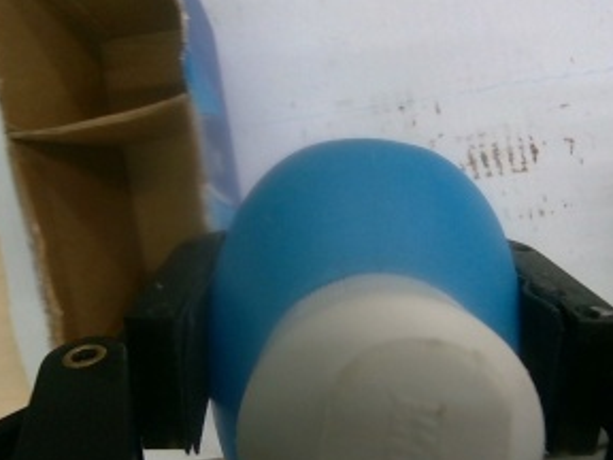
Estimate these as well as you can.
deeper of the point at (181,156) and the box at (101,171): The point at (181,156).
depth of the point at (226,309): 8.1 centimetres.
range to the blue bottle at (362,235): 7.5 centimetres.
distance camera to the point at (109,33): 37.6 centimetres.
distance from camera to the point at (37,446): 5.2 centimetres.
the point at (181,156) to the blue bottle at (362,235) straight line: 35.2 centimetres.
